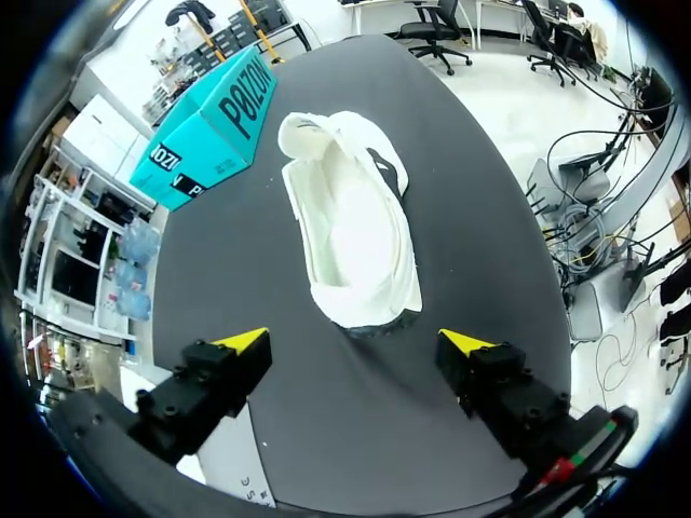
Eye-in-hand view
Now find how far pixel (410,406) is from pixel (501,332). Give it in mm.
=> 118
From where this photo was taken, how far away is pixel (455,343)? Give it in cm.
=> 8
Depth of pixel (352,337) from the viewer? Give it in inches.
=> 9
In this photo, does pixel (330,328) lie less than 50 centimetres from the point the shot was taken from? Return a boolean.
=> true
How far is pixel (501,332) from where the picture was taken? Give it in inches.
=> 7
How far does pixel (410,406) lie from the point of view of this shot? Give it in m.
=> 0.19
